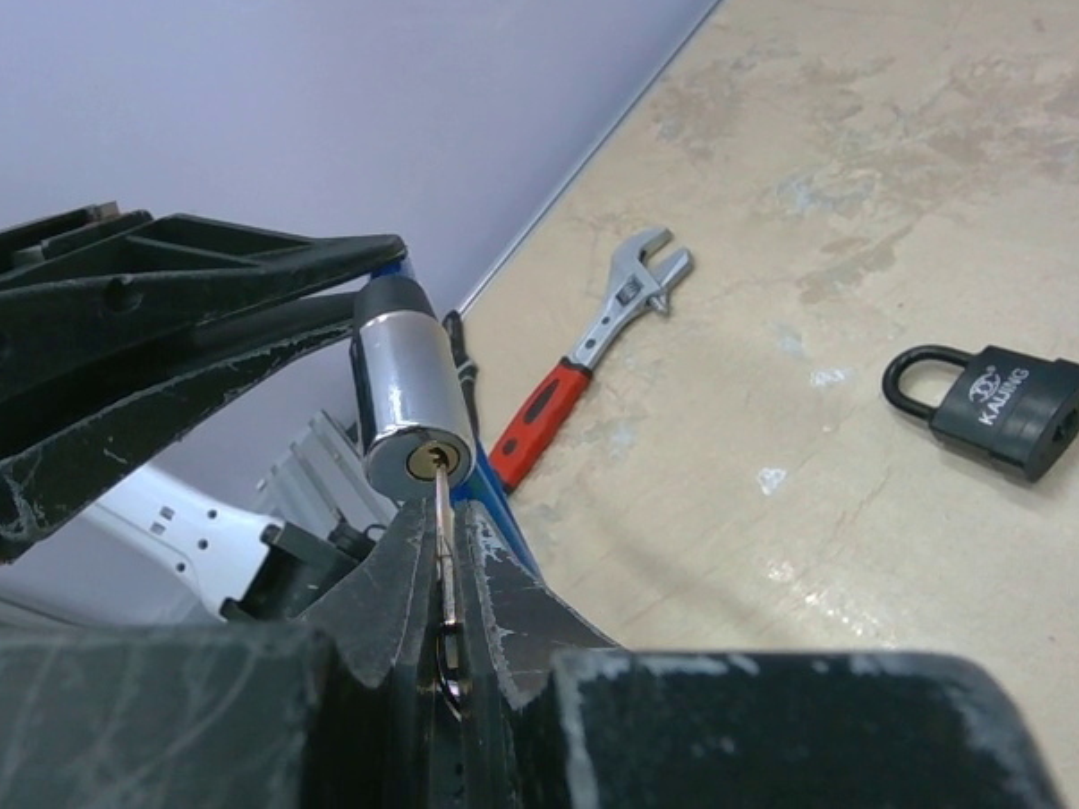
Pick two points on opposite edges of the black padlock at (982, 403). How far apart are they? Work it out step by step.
True span: about 5.3 cm
Edges: (961, 450), (1007, 351)
Span in pixels = sqrt((1007 - 961)^2 + (450 - 351)^2) = 109 px
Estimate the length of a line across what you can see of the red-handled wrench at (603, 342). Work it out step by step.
True span: about 22.8 cm
Edges: (512, 489), (670, 235)
Span in pixels = sqrt((670 - 512)^2 + (489 - 235)^2) = 299 px
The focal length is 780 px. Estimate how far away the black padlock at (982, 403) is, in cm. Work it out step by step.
Depth = focal length * true span / span in pixels = 780 * 5.3 / 109 = 37.9 cm
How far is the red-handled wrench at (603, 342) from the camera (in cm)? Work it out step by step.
Depth = focal length * true span / span in pixels = 780 * 22.8 / 299 = 59.5 cm
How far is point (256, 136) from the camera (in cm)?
63.0
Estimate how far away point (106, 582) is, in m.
0.73
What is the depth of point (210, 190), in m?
0.63
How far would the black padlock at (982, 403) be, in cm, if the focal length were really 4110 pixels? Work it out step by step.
Depth = focal length * true span / span in pixels = 4110 * 5.3 / 109 = 199.8 cm
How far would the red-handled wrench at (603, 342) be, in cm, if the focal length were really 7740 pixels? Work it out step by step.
Depth = focal length * true span / span in pixels = 7740 * 22.8 / 299 = 590.2 cm
